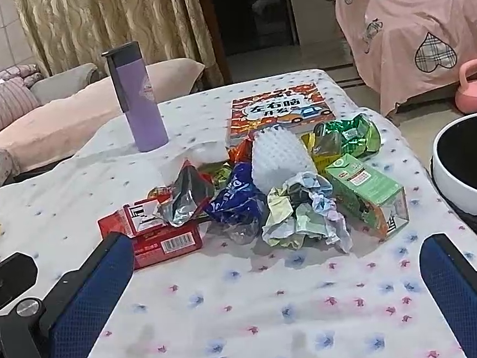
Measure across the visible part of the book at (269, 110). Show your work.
Real size ≈ 15.8 cm
Opposite edges: (230, 119), (324, 100)
Size in pixels = √((324 − 230)² + (119 − 100)²) = 96 px
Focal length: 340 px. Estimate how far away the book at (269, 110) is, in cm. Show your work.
Distance from the camera = focal length × real size / size in pixels = 340 × 15.8 / 96 = 56.0 cm
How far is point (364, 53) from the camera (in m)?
1.622
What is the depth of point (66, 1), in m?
2.136
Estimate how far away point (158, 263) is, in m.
0.319
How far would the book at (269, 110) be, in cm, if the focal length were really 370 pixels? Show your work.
Distance from the camera = focal length × real size / size in pixels = 370 × 15.8 / 96 = 60.9 cm
